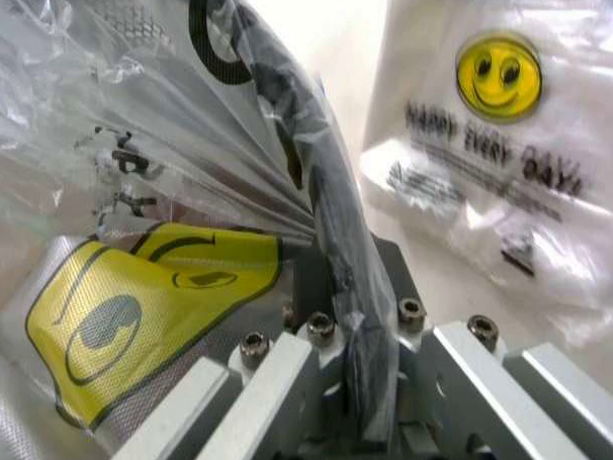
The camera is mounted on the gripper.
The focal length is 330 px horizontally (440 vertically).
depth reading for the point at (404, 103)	46.4 cm
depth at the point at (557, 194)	32.4 cm
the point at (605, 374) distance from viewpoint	36.6 cm
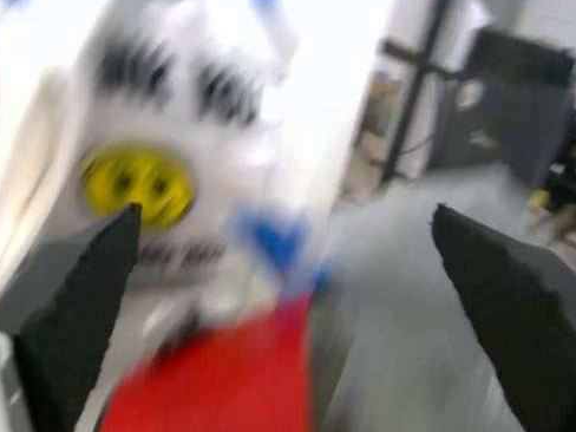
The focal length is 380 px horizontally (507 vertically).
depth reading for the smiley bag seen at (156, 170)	37.7 cm
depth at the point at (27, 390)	7.3 cm
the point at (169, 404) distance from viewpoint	22.9 cm
